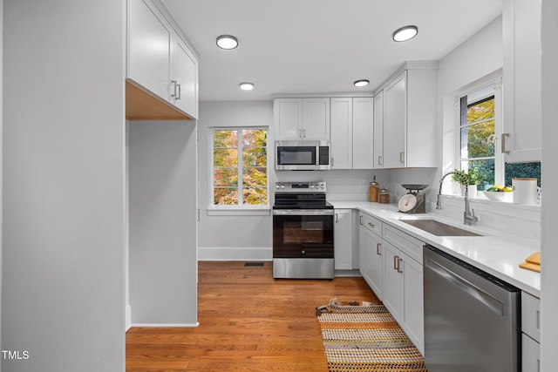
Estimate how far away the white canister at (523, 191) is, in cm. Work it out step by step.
Edge pixels: (525, 177), (525, 204)
Actual size ≈ 16.1 cm
Size in the image = 204 - 177 = 27 px
Focal length ≈ 280 px
Depth = focal length × actual size / size in the image = 280 × 16.1 / 27 = 167.0 cm
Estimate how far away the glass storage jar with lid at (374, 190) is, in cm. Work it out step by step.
Edge pixels: (375, 175), (372, 202)
Actual size ≈ 37.2 cm
Size in the image = √((375 - 372)² + (202 - 175)²) = 27 px
Depth = focal length × actual size / size in the image = 280 × 37.2 / 27 = 385.8 cm
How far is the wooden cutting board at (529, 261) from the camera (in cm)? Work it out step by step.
Edge pixels: (519, 265), (540, 265)
Actual size ≈ 8.9 cm
Size in the image = 540 - 519 = 21 px
Depth = focal length × actual size / size in the image = 280 × 8.9 / 21 = 118.7 cm
